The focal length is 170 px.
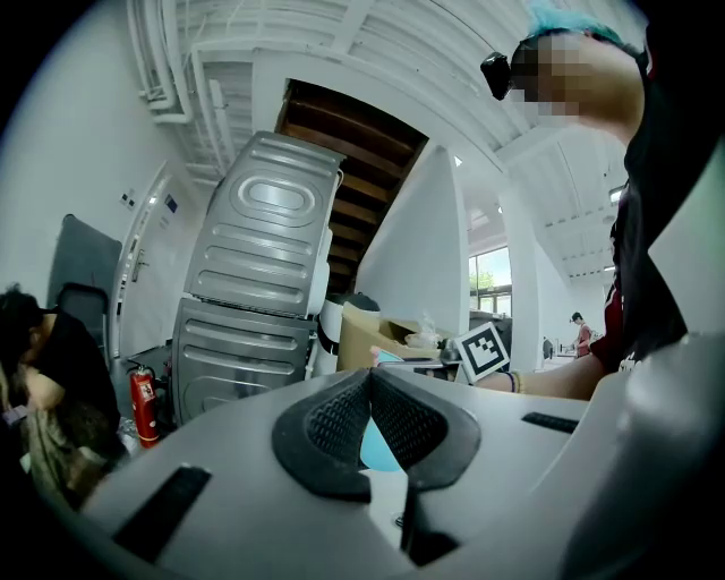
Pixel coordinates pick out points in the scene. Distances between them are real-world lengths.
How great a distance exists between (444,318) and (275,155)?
1250mm

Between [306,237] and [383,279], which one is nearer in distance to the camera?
[306,237]

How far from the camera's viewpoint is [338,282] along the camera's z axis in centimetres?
240.9

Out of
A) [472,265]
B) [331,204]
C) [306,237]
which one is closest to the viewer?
[306,237]

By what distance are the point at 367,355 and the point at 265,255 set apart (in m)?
0.515

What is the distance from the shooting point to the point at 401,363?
248mm

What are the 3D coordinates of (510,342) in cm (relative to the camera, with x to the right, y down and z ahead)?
(135.9, 52.0, 126.9)

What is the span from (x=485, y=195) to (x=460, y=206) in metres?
1.321

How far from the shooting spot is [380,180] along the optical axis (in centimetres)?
151.6

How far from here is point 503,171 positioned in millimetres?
1167

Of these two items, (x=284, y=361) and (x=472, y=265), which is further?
(x=472, y=265)

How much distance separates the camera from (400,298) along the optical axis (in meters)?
1.460

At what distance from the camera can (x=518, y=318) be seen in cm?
116.2

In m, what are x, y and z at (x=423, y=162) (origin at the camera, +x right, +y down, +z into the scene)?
(0.590, -1.257, 1.450)

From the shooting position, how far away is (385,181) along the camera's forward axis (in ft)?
4.997

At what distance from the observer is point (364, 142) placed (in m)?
1.229

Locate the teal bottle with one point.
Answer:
(375, 450)

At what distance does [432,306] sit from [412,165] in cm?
129.1
